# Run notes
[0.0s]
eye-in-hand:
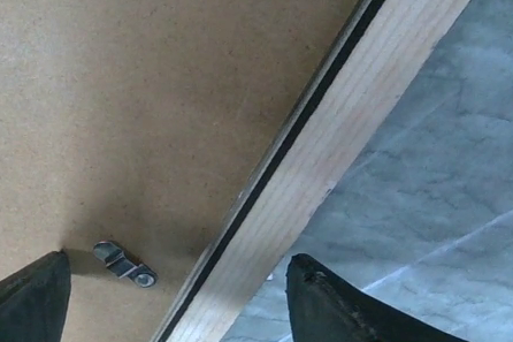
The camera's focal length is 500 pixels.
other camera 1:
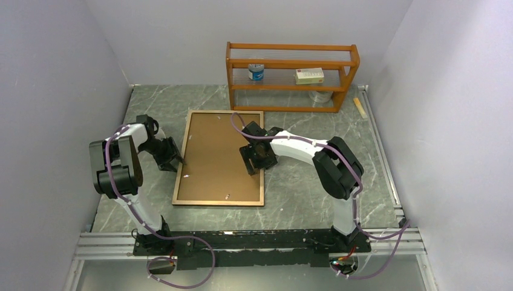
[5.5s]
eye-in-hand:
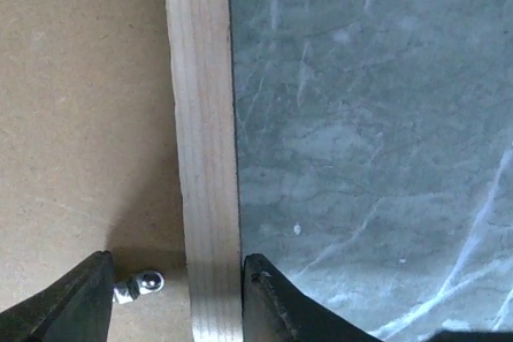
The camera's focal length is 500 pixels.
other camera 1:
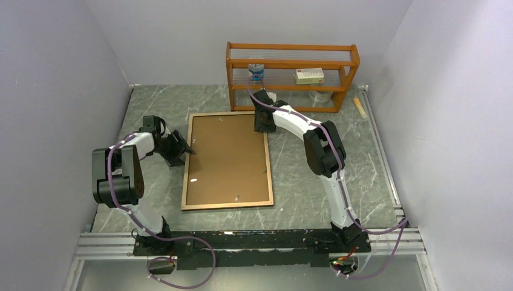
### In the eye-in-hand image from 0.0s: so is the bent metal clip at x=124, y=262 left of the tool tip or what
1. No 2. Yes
2

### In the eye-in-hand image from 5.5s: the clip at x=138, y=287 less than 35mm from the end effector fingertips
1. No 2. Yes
2

